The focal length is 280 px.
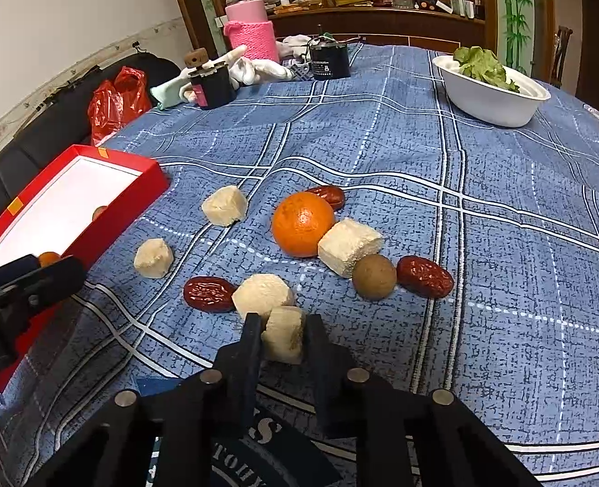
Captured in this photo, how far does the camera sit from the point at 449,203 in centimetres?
17.2

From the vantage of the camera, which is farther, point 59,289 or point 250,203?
point 250,203

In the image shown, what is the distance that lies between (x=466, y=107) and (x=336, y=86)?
166mm

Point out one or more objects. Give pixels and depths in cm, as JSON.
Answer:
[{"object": "pink-sleeved jar", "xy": [250, 30], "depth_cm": 36.7}, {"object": "brown round fruit", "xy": [374, 277], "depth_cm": 12.7}, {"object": "dark jar", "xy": [212, 85], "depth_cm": 33.3}, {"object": "pale chunk", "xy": [285, 333], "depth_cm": 11.1}, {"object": "black can", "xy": [329, 57], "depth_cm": 34.3}]

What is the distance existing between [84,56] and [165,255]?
156.2 centimetres

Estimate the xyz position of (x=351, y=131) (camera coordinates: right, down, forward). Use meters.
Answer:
(0.048, -0.102, 0.243)

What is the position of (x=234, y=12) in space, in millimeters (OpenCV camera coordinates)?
(-100, -390, 350)

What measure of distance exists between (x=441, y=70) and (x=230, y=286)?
309mm

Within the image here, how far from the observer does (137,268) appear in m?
0.161

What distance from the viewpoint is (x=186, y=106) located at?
15.29 inches

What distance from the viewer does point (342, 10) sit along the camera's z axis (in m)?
0.823

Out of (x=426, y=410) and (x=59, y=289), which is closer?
(x=426, y=410)

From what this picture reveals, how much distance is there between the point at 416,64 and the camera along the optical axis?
372mm

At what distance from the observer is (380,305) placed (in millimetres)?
134

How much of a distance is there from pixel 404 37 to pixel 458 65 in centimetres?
80.3

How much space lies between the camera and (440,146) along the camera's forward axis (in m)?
0.217

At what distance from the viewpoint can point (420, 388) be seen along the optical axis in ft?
0.338

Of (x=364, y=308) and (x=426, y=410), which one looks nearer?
(x=426, y=410)
